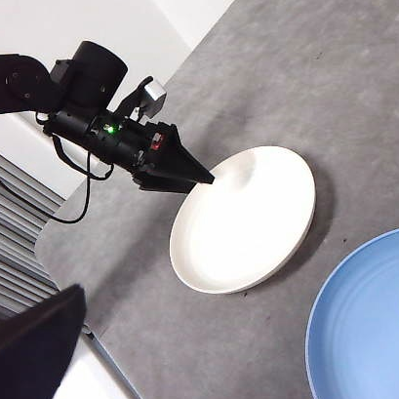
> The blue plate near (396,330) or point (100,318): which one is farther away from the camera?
point (100,318)
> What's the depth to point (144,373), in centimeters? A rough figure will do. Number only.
50
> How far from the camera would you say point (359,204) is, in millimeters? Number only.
445
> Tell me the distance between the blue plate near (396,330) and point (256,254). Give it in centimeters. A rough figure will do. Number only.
17
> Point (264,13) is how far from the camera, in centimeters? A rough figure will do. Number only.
80
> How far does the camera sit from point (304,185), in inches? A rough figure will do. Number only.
19
